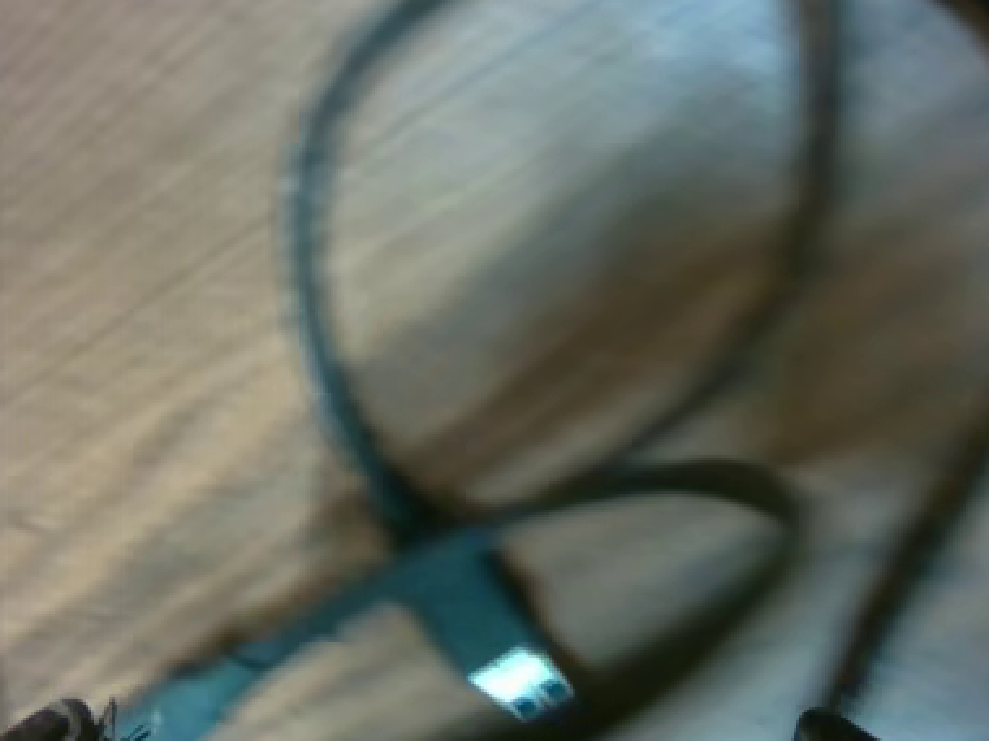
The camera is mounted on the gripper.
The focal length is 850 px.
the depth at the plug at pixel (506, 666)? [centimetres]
14.2 cm

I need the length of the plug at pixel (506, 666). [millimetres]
34 mm

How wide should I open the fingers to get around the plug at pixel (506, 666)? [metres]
0.017 m

